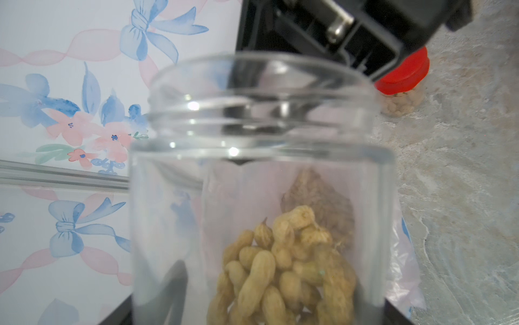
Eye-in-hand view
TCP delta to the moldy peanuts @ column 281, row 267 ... 0.5 inches to the right / 0.4 inches up / 0.3 inches back
